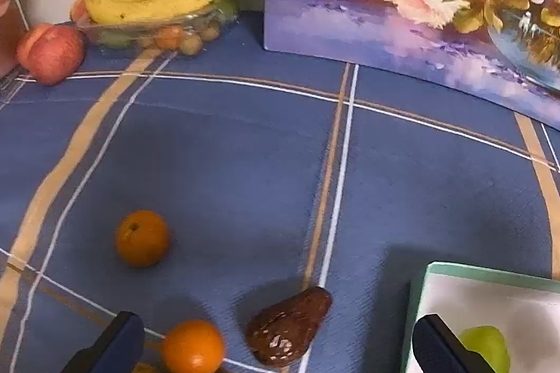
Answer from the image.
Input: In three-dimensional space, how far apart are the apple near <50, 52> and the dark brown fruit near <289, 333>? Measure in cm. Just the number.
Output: 38.9
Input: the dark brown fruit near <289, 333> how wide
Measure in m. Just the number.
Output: 0.031
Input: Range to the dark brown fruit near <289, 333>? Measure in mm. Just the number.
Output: 160
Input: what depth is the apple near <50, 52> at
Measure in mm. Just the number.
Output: 275
